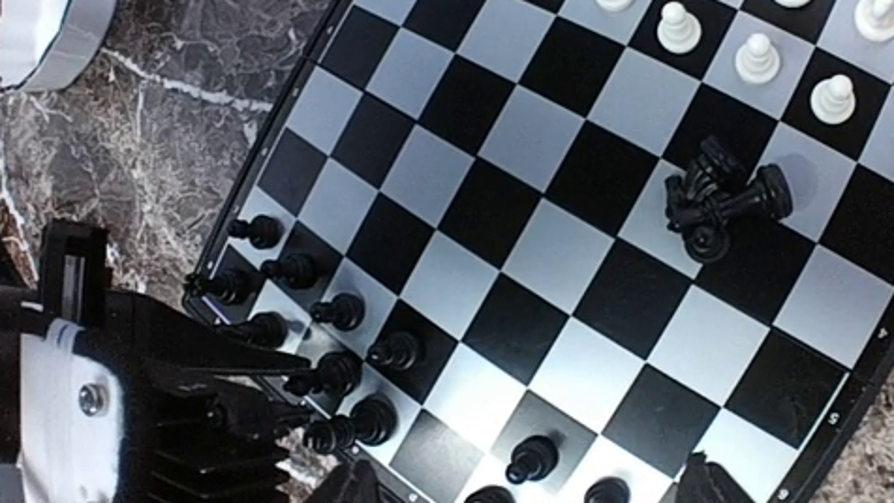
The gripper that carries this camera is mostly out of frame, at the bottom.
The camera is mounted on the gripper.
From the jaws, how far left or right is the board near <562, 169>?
My estimate is 1.3 cm right.

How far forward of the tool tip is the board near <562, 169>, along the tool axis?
Close to 15.2 cm.

